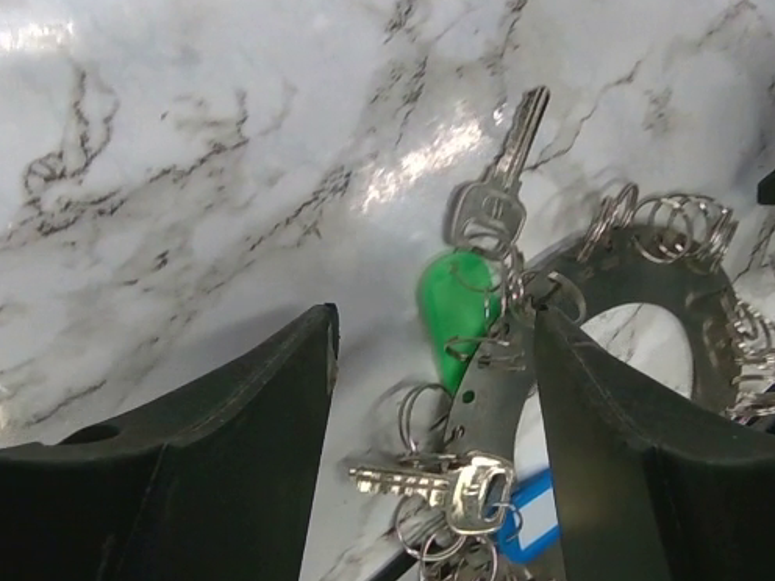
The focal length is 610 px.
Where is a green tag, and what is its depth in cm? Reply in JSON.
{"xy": [457, 299], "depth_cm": 17.9}
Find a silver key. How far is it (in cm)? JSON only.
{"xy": [494, 183], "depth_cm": 17.8}
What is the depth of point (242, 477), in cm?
8.5
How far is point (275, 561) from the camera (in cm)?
9.9
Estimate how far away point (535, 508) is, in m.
0.215
